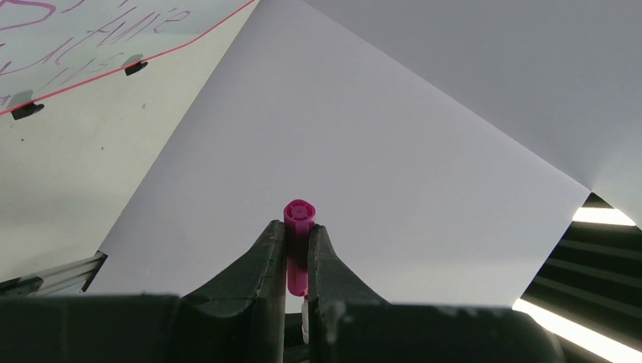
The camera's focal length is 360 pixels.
Looking at this photo, what's the depth of the spot at pixel (289, 191)? No need to be exact.
About 83 cm

farther from camera: the spot at pixel (47, 23) or the spot at pixel (456, 258)?
The spot at pixel (456, 258)

which one closer to camera, the spot at pixel (145, 126) or the spot at pixel (576, 38)?
The spot at pixel (576, 38)

Which is the closer of the two, the spot at pixel (611, 263) or the spot at pixel (609, 64)?
The spot at pixel (609, 64)

